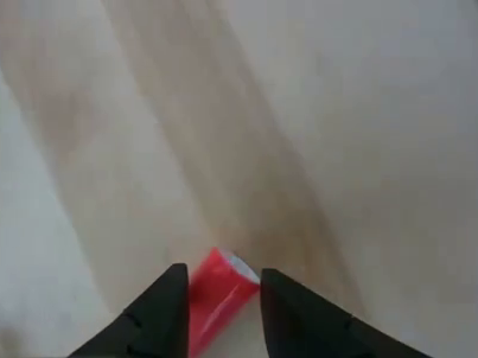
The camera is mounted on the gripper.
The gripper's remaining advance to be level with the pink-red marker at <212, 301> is 0.7 centimeters.
